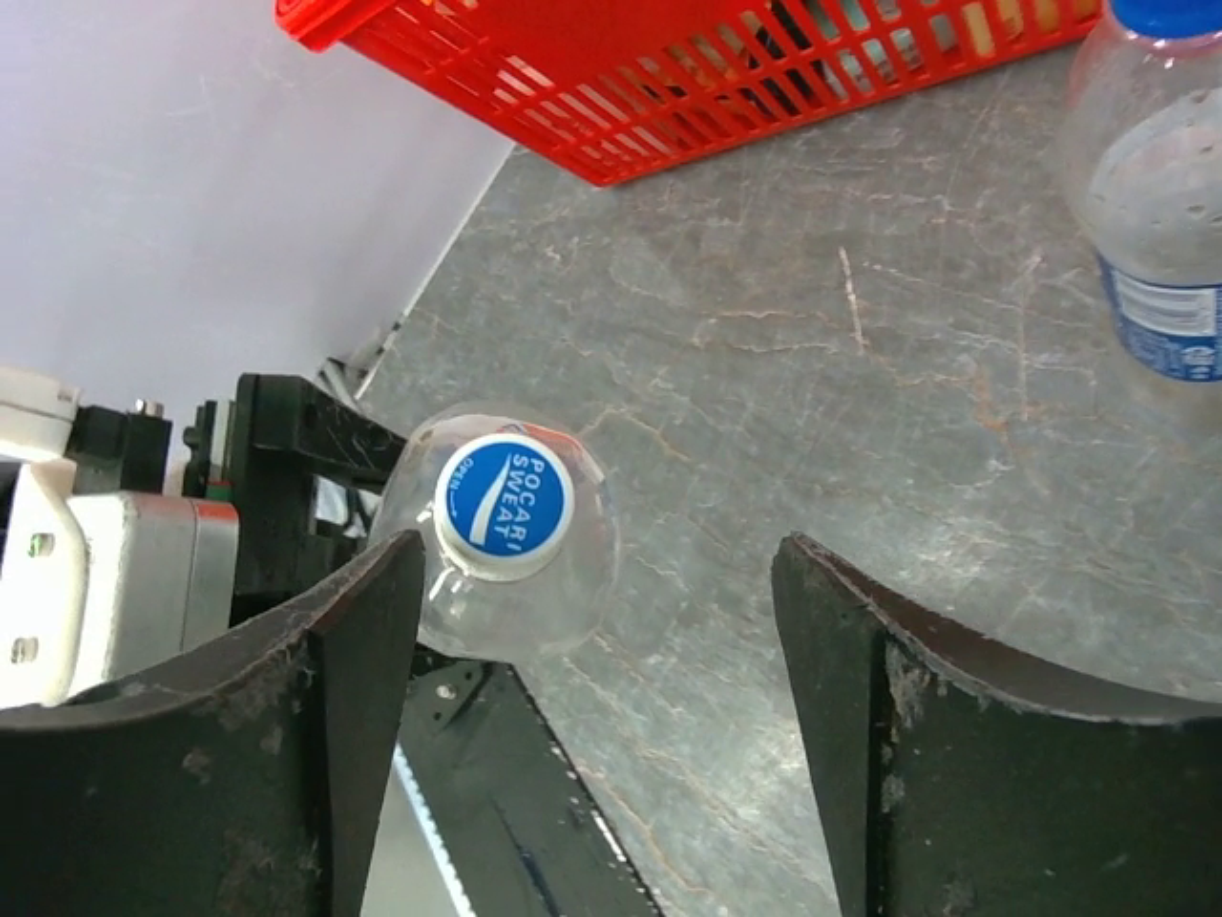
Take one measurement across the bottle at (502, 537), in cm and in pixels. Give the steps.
Real size ≈ 6.9 cm
Opposite edges: (384, 498), (615, 575)
Size in the image = √((615 - 384)² + (575 - 498)²) = 243 px
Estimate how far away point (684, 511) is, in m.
0.445
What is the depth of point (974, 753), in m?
0.070
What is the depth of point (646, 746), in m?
0.421
